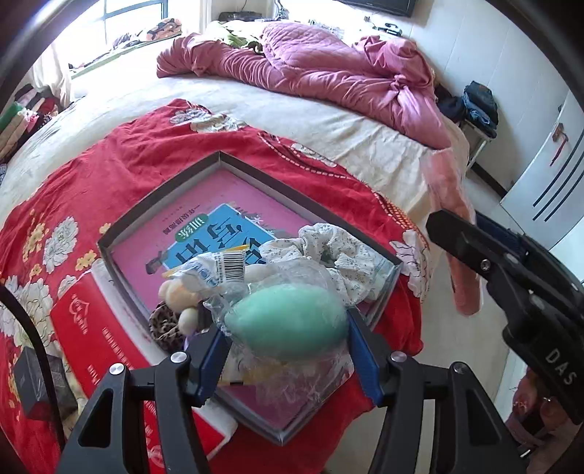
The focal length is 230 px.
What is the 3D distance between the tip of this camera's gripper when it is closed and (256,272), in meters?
0.032

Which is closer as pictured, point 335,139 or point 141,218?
point 141,218

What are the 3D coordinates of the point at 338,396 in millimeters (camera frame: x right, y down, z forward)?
(47, 138, 184)

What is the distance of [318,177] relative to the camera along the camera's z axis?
12.95 inches

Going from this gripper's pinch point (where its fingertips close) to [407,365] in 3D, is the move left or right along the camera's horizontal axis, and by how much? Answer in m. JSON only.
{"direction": "right", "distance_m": 0.044}

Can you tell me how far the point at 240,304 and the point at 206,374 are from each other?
0.036 m

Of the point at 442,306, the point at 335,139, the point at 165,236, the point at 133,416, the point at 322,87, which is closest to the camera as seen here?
the point at 133,416

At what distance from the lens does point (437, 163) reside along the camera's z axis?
0.274 feet

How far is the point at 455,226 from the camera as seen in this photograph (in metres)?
0.084

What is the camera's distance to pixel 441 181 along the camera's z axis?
8.5 centimetres

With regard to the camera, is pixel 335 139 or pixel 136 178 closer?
pixel 136 178

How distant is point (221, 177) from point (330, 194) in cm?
16.4

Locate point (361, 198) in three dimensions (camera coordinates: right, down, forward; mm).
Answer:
(103, -82, 307)

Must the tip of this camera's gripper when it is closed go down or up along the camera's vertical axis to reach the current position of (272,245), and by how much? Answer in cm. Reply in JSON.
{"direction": "up", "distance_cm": 4.4}

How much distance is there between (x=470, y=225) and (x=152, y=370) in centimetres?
15.0

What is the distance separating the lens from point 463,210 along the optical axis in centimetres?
8.5

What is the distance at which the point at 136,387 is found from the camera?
58 millimetres

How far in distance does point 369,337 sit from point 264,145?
0.350 metres

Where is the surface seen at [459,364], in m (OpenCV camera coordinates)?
(0.066, 0.043, 0.061)

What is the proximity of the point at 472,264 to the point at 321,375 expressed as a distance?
0.104m

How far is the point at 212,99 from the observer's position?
0.504 meters

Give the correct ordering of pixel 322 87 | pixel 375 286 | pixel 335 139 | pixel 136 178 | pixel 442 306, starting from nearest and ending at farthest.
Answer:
1. pixel 375 286
2. pixel 136 178
3. pixel 335 139
4. pixel 322 87
5. pixel 442 306

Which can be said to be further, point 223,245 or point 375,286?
point 223,245

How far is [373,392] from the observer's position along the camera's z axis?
0.066 m

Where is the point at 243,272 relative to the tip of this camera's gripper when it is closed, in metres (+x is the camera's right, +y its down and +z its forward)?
(-0.029, -0.024, 0.010)

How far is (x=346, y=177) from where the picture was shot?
0.328 metres

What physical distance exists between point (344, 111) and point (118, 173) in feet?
1.843
